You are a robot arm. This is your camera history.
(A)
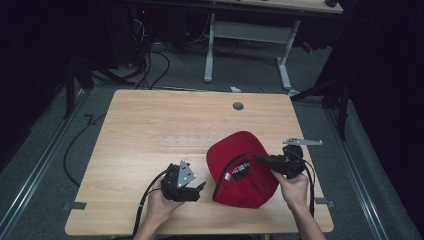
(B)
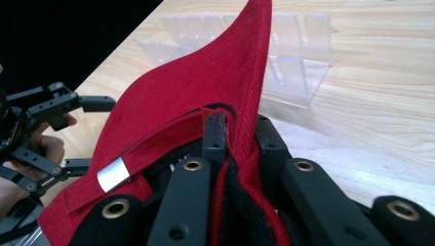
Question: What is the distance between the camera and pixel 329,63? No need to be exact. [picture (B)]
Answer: 27 cm

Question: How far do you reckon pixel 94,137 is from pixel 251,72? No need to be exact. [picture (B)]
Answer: 38 cm

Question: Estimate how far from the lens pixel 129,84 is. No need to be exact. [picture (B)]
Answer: 44 cm

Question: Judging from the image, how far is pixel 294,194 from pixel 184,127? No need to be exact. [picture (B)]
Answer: 9 cm

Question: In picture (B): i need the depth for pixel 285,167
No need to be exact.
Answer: 7 cm

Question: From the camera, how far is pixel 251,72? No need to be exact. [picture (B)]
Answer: 9 cm

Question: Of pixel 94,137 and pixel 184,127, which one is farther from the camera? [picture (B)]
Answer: pixel 94,137

